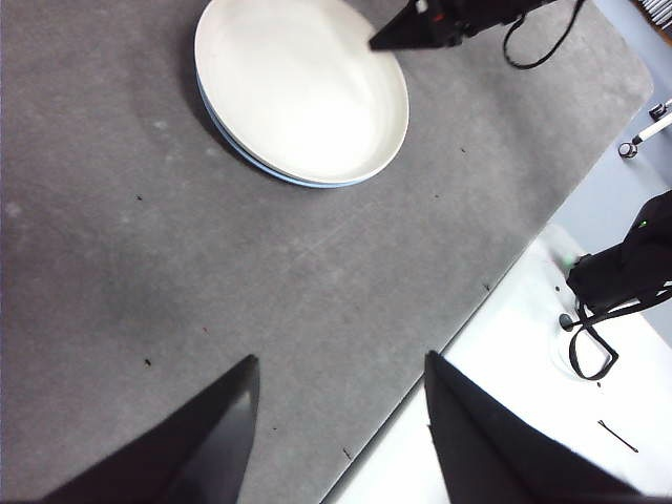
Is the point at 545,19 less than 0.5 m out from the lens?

nope

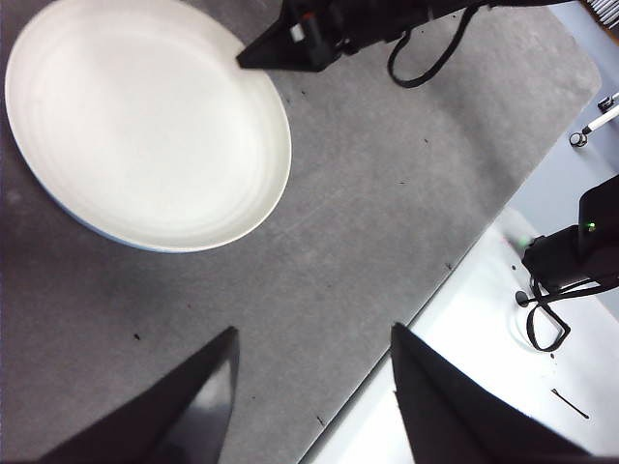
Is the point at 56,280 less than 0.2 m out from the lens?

nope

